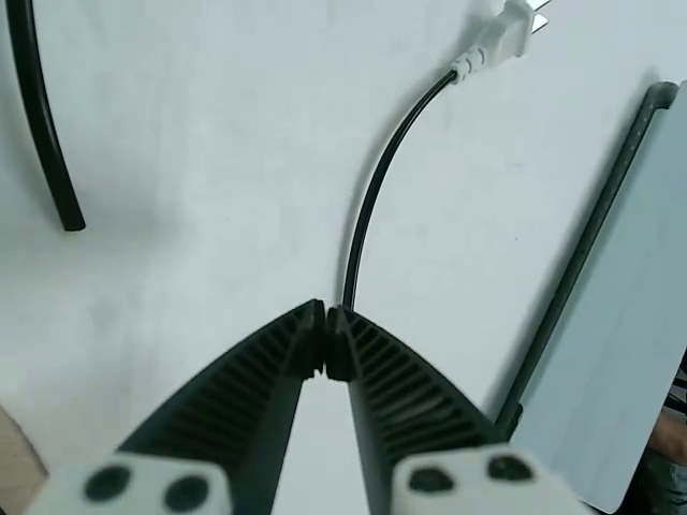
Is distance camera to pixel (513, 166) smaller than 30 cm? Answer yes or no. Yes
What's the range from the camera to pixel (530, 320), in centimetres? It's roughly 28.8 cm from the lens.
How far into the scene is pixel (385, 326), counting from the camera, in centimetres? Depth: 22.2 cm.
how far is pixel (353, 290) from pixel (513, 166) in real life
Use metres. Looks like 0.112 m.
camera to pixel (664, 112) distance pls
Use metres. Estimated at 0.296 m.
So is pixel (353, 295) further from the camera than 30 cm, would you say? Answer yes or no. No
